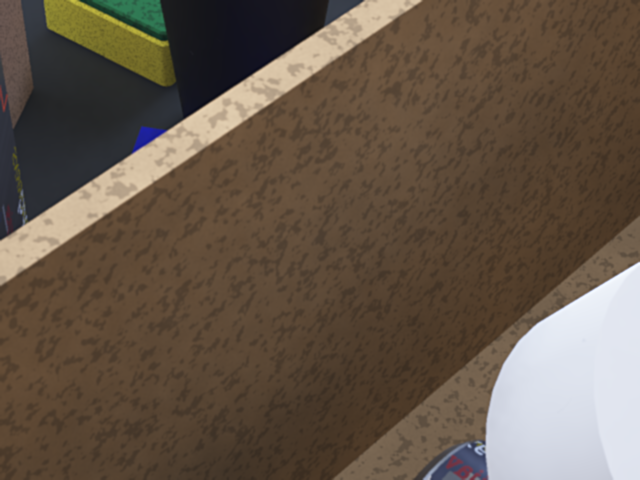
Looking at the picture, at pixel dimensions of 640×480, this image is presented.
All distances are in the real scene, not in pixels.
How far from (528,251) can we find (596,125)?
0.182 feet

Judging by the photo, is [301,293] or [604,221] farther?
[604,221]

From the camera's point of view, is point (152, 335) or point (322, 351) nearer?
point (152, 335)

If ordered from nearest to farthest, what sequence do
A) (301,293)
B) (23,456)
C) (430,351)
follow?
1. (23,456)
2. (301,293)
3. (430,351)

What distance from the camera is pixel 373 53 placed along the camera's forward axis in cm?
42.2

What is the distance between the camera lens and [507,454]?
40.3 centimetres

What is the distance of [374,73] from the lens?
16.86 inches

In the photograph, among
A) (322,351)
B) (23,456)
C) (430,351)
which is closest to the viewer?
(23,456)

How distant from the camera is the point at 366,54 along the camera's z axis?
419mm

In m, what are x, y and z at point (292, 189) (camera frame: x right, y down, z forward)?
(-0.008, -0.014, 0.431)

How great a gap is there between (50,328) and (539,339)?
12.8 centimetres

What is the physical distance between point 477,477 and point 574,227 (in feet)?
0.575

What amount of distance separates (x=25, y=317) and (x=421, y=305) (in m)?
0.204

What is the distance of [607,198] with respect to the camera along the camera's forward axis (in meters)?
0.626

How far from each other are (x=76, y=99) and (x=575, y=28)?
0.275 m

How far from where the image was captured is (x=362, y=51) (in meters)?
0.417

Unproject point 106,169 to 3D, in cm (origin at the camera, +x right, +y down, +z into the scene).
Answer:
(-9.2, -3.0, 68.0)

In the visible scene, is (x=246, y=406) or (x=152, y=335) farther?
(x=246, y=406)

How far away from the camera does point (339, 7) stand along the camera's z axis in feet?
2.470

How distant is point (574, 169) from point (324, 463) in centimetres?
14.2

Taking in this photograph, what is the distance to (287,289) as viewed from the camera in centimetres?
46.4

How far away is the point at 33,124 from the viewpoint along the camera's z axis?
69.6 cm

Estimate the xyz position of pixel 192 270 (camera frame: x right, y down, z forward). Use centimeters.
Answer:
(-3.4, 0.8, 41.6)
